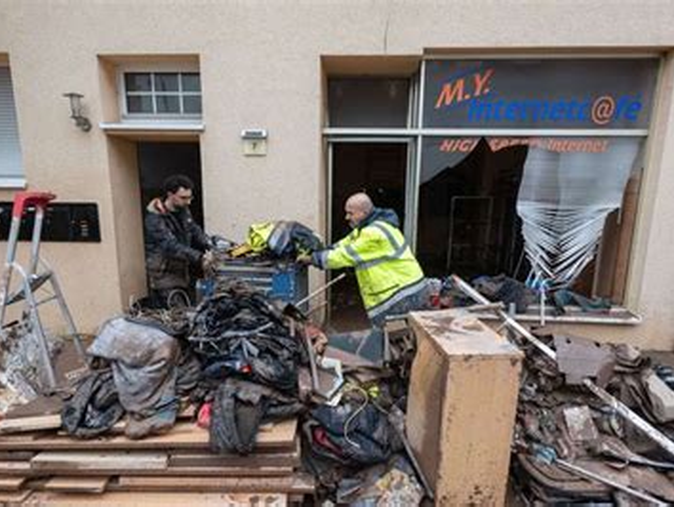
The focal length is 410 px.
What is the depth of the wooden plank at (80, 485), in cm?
234.4
